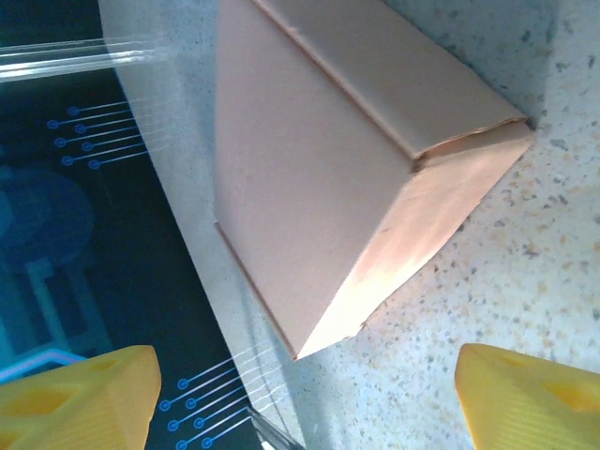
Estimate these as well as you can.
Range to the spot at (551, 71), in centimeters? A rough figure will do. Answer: roughly 8 centimeters
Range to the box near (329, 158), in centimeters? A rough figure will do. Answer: roughly 10 centimeters
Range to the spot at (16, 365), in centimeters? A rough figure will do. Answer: roughly 56 centimeters
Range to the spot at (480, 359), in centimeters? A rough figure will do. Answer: roughly 8 centimeters
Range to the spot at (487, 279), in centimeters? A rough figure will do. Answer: roughly 11 centimeters
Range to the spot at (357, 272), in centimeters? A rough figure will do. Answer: roughly 12 centimeters
